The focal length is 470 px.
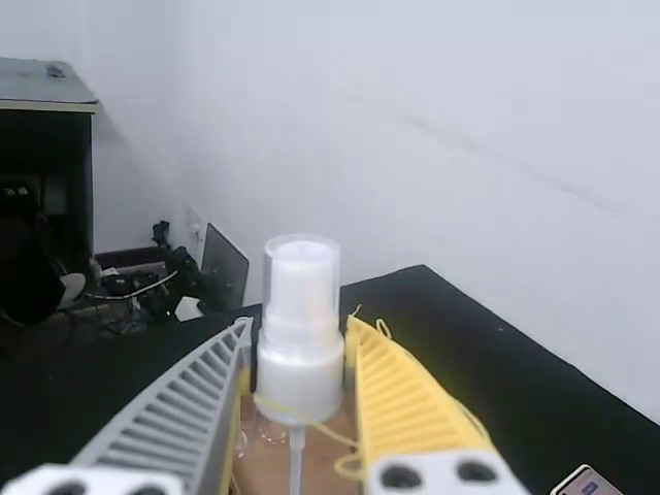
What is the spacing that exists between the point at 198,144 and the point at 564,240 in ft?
3.898

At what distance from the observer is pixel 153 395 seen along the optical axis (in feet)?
0.306

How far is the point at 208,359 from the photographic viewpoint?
107mm

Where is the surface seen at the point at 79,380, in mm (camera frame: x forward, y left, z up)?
(480, 242, -141)

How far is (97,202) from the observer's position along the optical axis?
174.6 cm

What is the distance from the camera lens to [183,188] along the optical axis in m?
1.696

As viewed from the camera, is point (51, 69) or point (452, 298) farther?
point (51, 69)

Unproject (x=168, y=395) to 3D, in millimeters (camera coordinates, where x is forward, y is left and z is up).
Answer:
(93, 30, -30)

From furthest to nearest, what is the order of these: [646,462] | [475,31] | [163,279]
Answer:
[163,279] → [475,31] → [646,462]

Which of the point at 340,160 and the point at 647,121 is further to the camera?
the point at 340,160

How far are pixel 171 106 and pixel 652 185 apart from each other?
1.465 metres

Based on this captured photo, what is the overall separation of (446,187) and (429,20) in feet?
0.852

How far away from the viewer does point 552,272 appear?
2.127 feet

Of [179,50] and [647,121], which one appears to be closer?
[647,121]

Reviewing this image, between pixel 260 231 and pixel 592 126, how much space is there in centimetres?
91.1

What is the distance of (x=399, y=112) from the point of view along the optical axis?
821 millimetres

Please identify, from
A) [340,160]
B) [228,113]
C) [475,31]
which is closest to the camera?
[475,31]

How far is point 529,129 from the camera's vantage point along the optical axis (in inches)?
25.05

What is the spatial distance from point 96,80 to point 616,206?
1555mm

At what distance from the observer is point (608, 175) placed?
1.861ft

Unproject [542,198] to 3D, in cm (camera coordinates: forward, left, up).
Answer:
(63.8, -30.4, 5.8)

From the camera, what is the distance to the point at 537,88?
0.618m

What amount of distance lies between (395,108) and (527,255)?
0.337m
